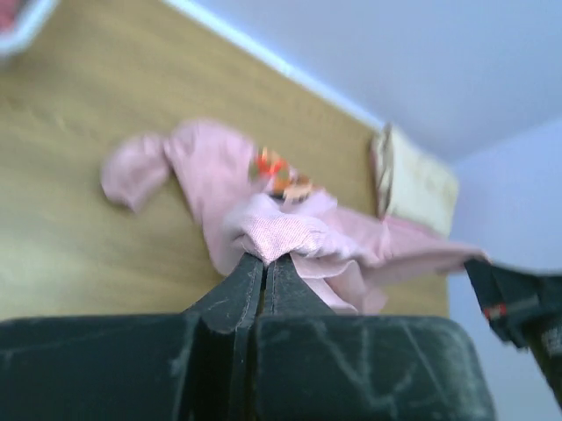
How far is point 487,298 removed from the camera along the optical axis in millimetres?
355

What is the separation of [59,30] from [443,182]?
81.9cm

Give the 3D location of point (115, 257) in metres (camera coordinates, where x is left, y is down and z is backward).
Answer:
(0.222, 0.055, -0.451)

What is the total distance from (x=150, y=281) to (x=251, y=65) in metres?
0.465

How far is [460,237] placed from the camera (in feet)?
2.884

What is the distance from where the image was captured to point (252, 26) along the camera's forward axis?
664 millimetres

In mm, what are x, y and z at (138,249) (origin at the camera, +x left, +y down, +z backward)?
(199, 47, -470)

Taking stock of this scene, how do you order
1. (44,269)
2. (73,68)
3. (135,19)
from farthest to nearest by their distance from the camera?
(135,19), (73,68), (44,269)

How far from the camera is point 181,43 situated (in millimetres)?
608

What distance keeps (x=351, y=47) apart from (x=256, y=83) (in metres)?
0.201

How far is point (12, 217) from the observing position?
0.401 metres

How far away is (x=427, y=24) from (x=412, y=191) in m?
0.337

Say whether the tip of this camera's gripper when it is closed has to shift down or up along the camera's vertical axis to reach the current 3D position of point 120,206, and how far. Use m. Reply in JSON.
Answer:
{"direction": "up", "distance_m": 0.029}

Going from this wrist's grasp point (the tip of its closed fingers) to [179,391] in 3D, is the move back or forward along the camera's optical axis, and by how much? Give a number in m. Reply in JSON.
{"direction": "back", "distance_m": 0.115}

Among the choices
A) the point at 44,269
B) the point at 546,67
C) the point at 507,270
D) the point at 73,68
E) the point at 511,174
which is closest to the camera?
the point at 507,270

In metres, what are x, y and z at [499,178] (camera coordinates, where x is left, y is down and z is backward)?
(-0.535, -0.092, -0.844)

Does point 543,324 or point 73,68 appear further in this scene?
point 73,68

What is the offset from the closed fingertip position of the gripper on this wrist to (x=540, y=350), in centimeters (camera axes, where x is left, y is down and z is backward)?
(-23.1, 10.2, -14.8)

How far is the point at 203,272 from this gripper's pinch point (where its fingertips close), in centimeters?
38.6

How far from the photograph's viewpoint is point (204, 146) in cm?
53.2

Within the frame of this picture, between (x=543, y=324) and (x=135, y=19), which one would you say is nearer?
(x=543, y=324)

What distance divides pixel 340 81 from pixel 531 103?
42.3 cm

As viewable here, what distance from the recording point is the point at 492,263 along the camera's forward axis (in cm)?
37.9

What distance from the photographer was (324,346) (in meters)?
0.033

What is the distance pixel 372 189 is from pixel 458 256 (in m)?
0.405

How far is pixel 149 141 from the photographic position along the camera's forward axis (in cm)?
49.8
